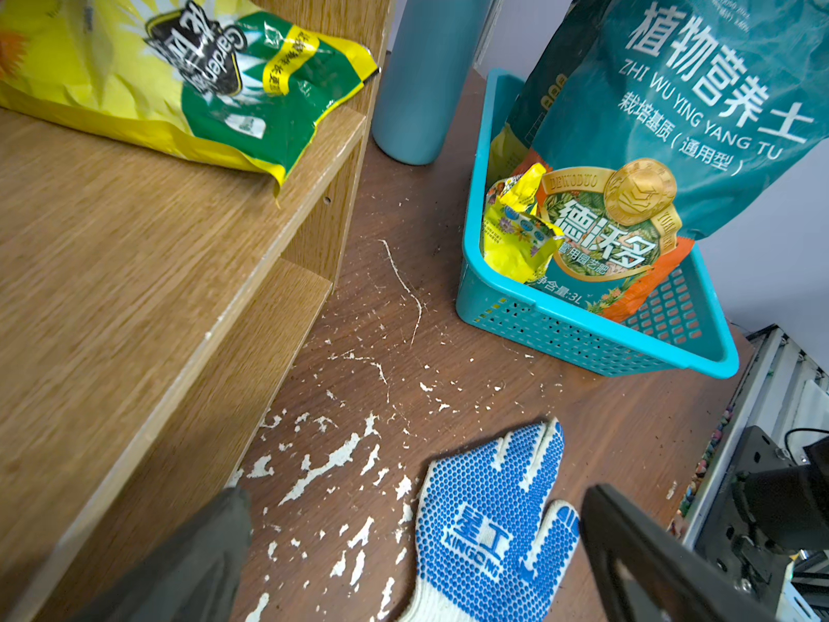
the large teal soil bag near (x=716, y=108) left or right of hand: right
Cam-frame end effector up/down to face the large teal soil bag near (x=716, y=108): up
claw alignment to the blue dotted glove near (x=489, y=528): right: 6.1 centimetres, down: 17.2 centimetres
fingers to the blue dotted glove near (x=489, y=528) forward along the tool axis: 10.3 centimetres
